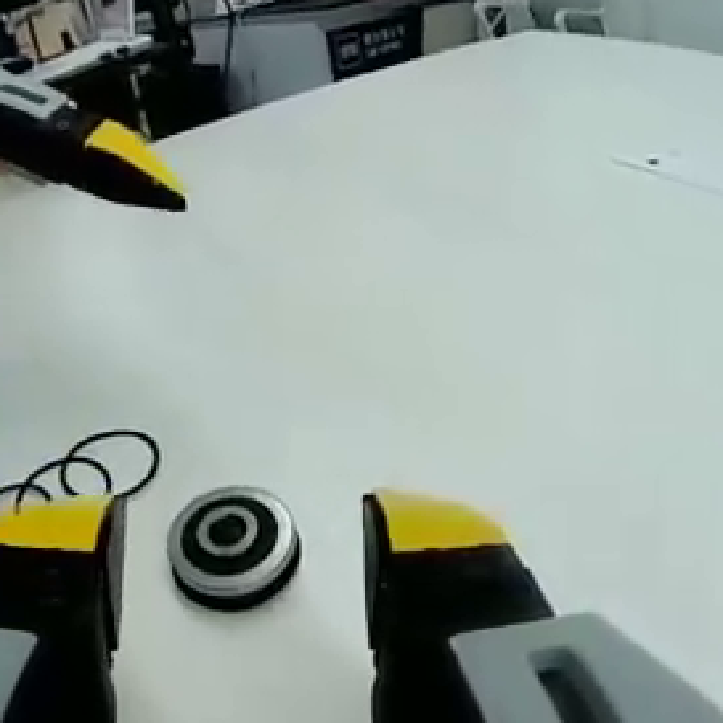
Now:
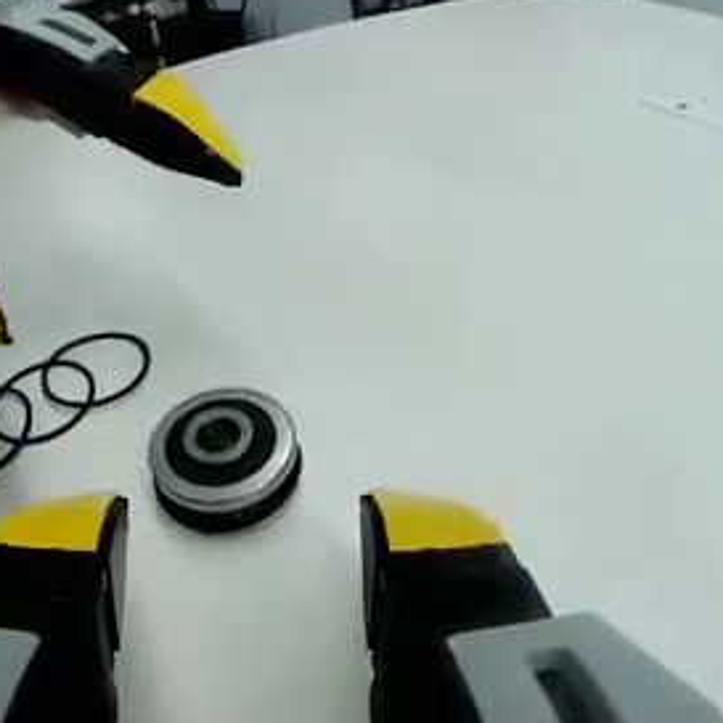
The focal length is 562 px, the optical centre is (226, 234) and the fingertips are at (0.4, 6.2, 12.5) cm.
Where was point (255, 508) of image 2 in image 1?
[260, 592]
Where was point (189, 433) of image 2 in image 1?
[202, 528]
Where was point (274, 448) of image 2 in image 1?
[276, 540]
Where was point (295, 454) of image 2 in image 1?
[295, 541]
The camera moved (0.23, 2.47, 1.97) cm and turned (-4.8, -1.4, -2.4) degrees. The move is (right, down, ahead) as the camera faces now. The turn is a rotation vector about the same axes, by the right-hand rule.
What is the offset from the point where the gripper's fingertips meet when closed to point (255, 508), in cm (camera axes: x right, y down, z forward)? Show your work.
Match in image 1: (260, 592)
Lens distortion: too large to triangulate
Depth ≈ 13.7 cm
Right of the camera ≈ 0.8 cm
Down from the camera ≈ 7.3 cm
From the fingertips = (right, down, depth) − fingertips = (0.8, 7.3, 13.7) − (0.4, 6.2, 12.5) = (0.4, 1.1, 1.2) cm
Between the fingers? maybe
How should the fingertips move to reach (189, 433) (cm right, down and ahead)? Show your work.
Match in image 1: (202, 528)
Lens distortion: too large to triangulate
Depth ≈ 15.2 cm
Right of the camera ≈ -1.0 cm
Down from the camera ≈ 5.6 cm
From the fingertips = (right, down, depth) − fingertips = (-1.0, 5.6, 15.2) − (0.4, 6.2, 12.5) = (-1.4, -0.6, 2.7) cm
Between the fingers? no
